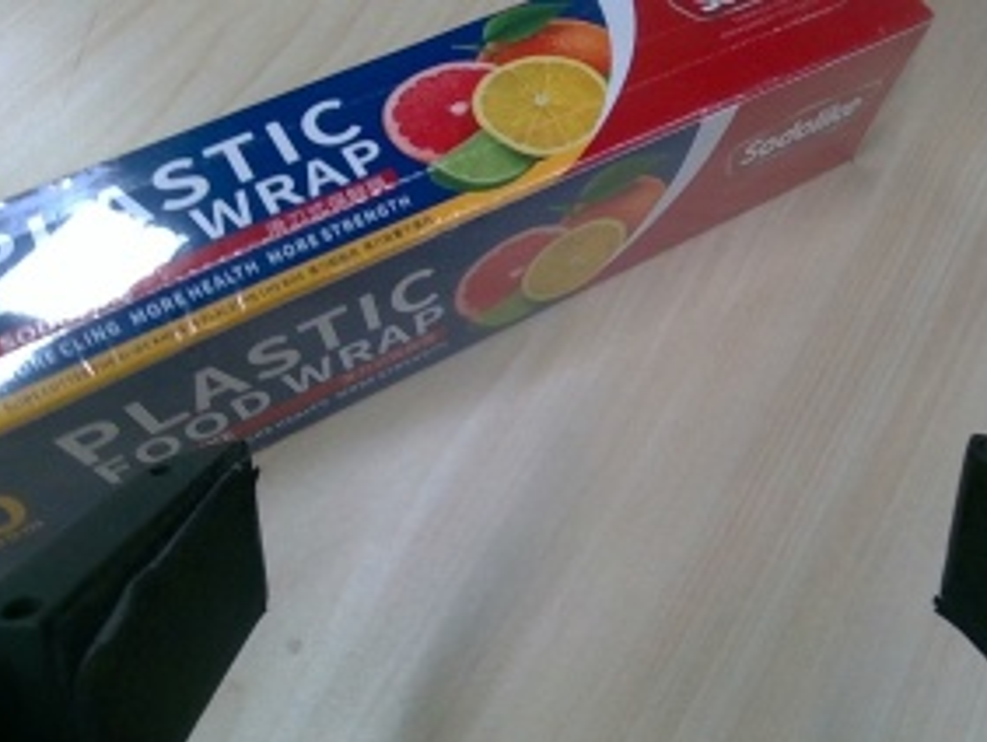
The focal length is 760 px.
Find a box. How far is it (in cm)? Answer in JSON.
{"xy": [169, 306], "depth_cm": 14.7}
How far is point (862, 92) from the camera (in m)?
0.208
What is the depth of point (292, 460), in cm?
19.4
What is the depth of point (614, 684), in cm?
17.6
